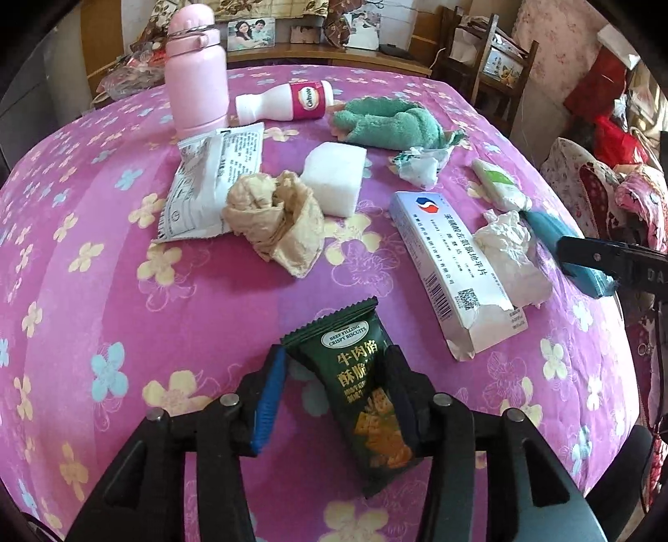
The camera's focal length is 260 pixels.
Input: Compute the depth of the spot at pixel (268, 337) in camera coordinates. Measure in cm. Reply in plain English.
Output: By my estimate, the spot at pixel (268, 337) is 13.1 centimeters from the camera.
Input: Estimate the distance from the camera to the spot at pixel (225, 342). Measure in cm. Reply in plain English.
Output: The camera's distance to the spot at pixel (225, 342) comes out to 12.6 centimeters.
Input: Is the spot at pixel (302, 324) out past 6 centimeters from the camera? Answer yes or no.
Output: Yes
